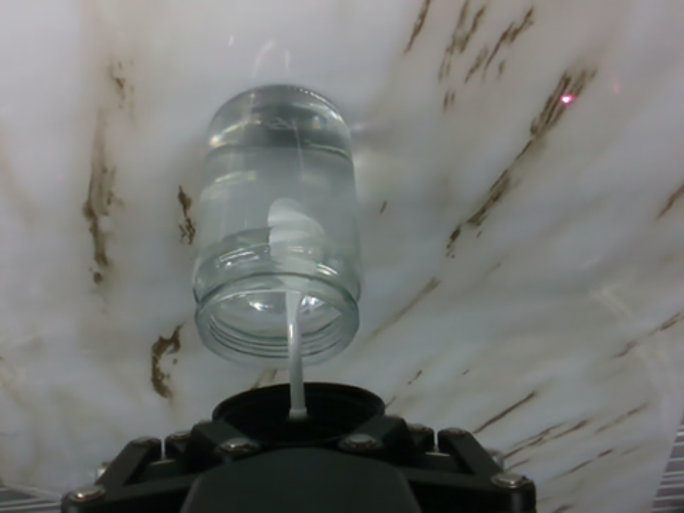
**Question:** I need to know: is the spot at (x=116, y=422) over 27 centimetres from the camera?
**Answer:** Yes

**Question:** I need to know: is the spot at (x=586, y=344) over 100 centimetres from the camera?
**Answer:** No

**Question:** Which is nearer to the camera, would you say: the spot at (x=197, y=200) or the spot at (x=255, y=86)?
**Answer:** The spot at (x=255, y=86)

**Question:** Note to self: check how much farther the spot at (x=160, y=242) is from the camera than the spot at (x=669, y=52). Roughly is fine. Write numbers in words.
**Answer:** Eight centimetres

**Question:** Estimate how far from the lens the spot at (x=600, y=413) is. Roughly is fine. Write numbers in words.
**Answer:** Fifty-four centimetres

